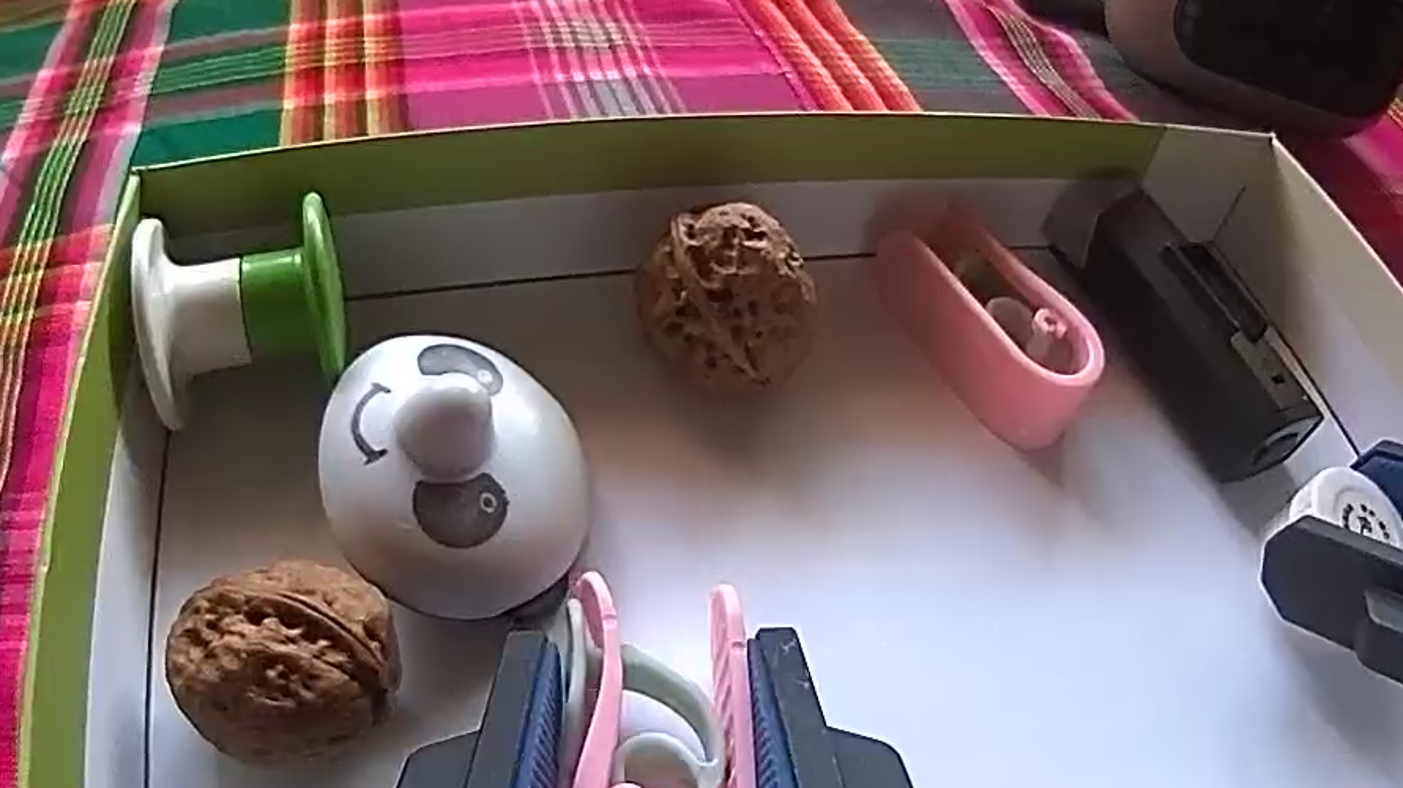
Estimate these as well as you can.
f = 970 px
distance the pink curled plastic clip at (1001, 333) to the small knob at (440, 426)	9.4 centimetres
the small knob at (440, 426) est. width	1.3 centimetres
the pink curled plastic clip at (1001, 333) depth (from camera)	15.7 centimetres
